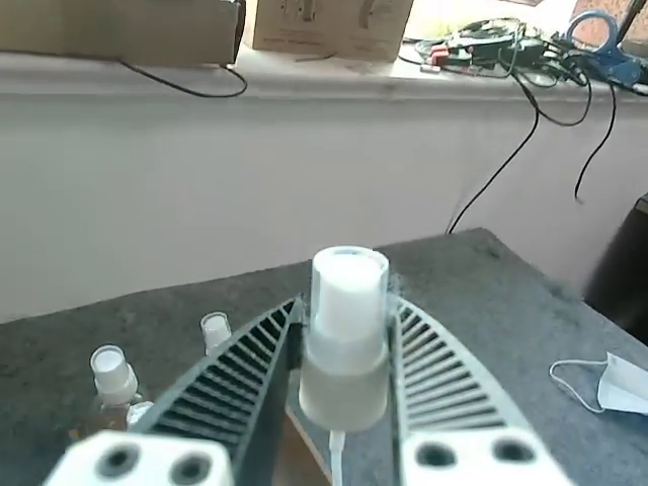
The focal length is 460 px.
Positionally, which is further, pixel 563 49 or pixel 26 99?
pixel 563 49

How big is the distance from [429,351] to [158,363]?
40.1cm

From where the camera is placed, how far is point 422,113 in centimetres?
57.7

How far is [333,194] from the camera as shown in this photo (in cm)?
58.3

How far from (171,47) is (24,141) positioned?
151 mm

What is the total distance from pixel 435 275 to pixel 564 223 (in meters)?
0.423

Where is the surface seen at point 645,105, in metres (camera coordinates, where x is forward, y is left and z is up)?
(0.810, -0.571, 0.241)

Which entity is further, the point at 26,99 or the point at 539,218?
the point at 539,218

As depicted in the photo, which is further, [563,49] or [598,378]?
[563,49]

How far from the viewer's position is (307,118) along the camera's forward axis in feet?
1.636

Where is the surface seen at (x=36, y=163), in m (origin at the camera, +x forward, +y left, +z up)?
(0.391, 0.245, 0.067)

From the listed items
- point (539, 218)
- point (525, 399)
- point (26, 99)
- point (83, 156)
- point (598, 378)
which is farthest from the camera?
point (539, 218)

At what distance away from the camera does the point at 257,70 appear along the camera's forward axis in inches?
16.38

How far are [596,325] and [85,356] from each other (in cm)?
63.1

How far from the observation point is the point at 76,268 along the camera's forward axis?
0.461 metres

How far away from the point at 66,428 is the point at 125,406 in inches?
5.34

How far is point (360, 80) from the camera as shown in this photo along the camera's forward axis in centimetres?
47.1

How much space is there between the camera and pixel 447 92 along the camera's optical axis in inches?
21.34

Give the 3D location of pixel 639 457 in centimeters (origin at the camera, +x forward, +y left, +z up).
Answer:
(45.3, -31.5, -21.5)

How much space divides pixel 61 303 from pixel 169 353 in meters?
0.127

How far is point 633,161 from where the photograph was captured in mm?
919

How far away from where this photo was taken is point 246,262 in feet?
1.879

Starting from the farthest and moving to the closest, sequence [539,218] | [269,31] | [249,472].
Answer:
[539,218] → [269,31] → [249,472]
